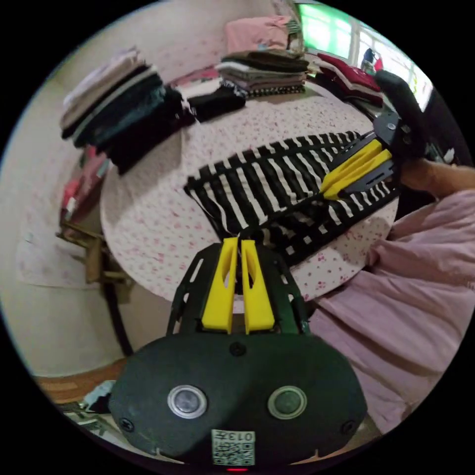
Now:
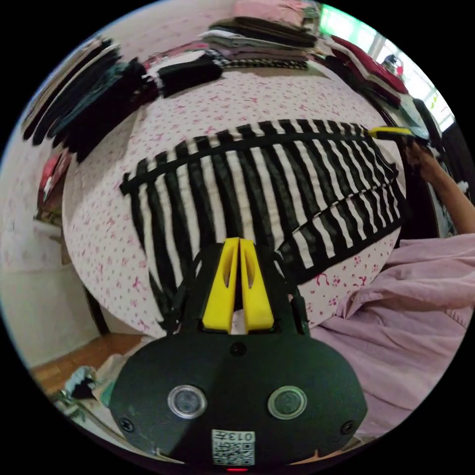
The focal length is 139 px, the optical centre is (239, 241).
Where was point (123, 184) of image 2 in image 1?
[188, 185]
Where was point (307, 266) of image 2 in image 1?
[336, 226]
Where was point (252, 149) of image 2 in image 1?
[283, 158]
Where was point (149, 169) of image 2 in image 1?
[212, 173]
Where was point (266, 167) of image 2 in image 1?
[297, 168]
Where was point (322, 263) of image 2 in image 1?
[346, 224]
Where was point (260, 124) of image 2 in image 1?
[284, 141]
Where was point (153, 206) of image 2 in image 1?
[221, 197]
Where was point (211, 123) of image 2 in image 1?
[250, 142]
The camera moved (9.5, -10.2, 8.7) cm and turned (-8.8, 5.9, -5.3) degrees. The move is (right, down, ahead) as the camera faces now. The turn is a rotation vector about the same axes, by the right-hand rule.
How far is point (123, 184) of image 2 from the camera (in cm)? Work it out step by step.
Match in image 1: (188, 185)
Lens distortion: too large to triangulate
Depth by eye ~ 22.5 cm
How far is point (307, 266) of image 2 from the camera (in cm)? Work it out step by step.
Match in image 1: (336, 226)
Lens distortion: too large to triangulate
Depth by eye ~ 21.1 cm
